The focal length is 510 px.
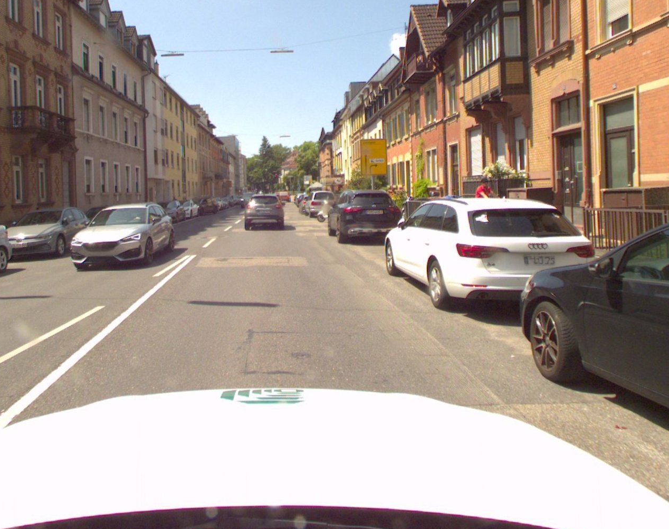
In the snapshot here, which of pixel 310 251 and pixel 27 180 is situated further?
pixel 27 180

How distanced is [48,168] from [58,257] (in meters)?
9.83

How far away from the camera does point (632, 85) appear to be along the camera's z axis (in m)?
12.5

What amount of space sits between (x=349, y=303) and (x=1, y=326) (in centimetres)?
468

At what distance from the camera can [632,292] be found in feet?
12.2

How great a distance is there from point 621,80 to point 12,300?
45.6 feet

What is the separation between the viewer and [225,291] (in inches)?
327

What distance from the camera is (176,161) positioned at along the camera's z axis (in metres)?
49.1

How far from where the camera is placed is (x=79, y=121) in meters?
24.7

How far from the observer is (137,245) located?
11401 mm

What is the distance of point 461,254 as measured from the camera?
649cm

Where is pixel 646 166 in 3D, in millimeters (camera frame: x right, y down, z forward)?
(6739, -2238, 12364)

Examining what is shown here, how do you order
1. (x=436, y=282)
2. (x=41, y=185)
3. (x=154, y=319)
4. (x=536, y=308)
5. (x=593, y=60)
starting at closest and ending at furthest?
(x=536, y=308), (x=154, y=319), (x=436, y=282), (x=593, y=60), (x=41, y=185)

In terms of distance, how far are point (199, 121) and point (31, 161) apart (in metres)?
49.6

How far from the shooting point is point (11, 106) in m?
18.4

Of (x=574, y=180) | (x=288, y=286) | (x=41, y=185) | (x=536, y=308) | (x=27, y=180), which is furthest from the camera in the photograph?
(x=41, y=185)

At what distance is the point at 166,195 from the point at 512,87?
121ft

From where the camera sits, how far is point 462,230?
669cm

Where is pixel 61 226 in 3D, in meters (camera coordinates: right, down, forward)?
(-8.30, -1.07, 14.38)

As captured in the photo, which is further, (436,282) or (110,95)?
(110,95)

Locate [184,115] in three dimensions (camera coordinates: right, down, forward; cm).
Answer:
(-1699, -1641, 5402)

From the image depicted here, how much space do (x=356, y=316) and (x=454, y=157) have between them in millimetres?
20407

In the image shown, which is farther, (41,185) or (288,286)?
(41,185)
